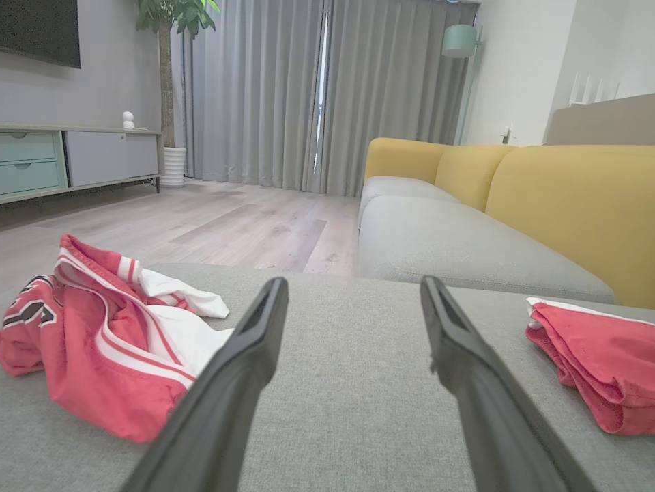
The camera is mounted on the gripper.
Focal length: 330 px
Which lies at the greater depth: pixel (84, 29) or pixel (159, 37)? Answer in a sentence. -> In terms of distance to the camera, between pixel (84, 29) and pixel (159, 37) the larger belongs to pixel (159, 37).
Which lies at the greater depth: the low TV cabinet at (18, 164) or pixel (593, 214)? Answer in a sentence. -> In terms of distance to the camera, between the low TV cabinet at (18, 164) and pixel (593, 214) the larger belongs to the low TV cabinet at (18, 164).
Which lies at the greater depth: pixel (638, 86) or pixel (270, 20)? Answer in a sentence. -> In terms of distance to the camera, between pixel (638, 86) and pixel (270, 20) the larger belongs to pixel (270, 20).
Which lies at the greater depth: pixel (187, 319) or pixel (132, 98)? Answer in a sentence. -> In terms of distance to the camera, between pixel (187, 319) and pixel (132, 98) the larger belongs to pixel (132, 98).
What's the 3D distance the low TV cabinet at (18, 164) to pixel (270, 20)? Answer in a sentence. -> The vector from the low TV cabinet at (18, 164) to pixel (270, 20) has a length of 9.2 feet.
From pixel (638, 86), how far is pixel (593, 214)? Tell me briefly. -> Straight-line distance, pixel (638, 86) to pixel (593, 214): 3.7 feet.
